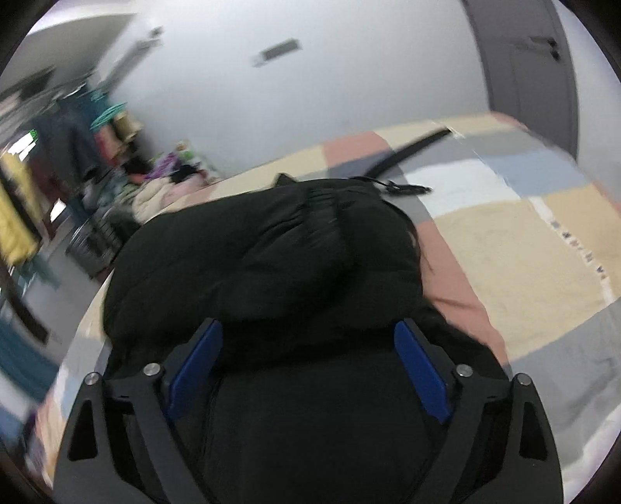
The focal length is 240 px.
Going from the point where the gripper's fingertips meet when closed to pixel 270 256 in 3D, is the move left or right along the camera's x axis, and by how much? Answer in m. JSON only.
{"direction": "left", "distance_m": 0.031}

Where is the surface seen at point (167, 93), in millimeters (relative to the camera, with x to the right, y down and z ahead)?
(-1155, -1328, 1363)

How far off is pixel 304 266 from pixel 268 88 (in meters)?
1.696

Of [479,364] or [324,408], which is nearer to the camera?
[479,364]

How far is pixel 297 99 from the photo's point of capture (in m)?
1.414

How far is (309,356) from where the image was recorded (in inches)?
8.12

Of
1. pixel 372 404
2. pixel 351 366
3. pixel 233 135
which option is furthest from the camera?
pixel 233 135

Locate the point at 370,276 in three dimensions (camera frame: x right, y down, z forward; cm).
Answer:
(5.6, 1.9, 21.1)

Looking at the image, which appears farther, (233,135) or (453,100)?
(233,135)

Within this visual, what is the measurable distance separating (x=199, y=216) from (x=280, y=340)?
0.152 meters

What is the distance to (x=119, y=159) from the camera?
1.417 meters

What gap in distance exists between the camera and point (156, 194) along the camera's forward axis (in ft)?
5.240

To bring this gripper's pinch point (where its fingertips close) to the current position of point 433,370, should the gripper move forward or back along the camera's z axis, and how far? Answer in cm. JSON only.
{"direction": "back", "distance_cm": 5.9}

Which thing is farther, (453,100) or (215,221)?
(453,100)

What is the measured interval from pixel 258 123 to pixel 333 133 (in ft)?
1.852

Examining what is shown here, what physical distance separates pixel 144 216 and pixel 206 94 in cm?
108.6

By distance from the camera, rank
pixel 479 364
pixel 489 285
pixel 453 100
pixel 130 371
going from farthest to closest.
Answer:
pixel 453 100 → pixel 130 371 → pixel 489 285 → pixel 479 364

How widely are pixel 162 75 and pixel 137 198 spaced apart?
1.065 m

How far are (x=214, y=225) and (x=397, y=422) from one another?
0.237 m

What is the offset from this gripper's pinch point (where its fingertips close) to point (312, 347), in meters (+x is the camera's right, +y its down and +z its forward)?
(0.003, 0.046, 0.074)

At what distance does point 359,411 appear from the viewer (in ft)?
0.513

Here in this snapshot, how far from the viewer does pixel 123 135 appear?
127.9 cm

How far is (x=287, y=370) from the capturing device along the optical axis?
0.207 metres

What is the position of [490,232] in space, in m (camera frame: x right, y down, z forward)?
(0.260, -0.034, 0.266)

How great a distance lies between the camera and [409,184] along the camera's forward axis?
0.391 metres

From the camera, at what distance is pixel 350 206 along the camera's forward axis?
0.254m

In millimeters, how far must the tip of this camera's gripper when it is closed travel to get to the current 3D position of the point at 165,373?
82
